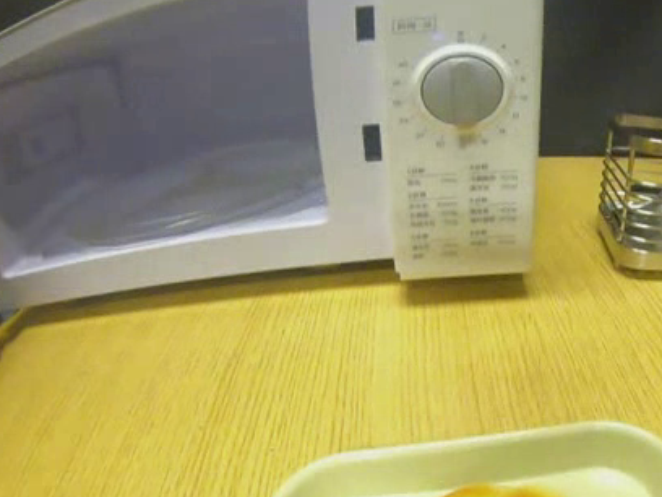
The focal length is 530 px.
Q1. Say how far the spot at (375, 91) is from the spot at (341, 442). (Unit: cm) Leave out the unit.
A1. 18

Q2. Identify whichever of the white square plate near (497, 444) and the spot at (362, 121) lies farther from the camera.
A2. spot at (362, 121)

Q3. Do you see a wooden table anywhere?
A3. yes

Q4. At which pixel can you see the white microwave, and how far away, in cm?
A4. (455, 96), 24 cm

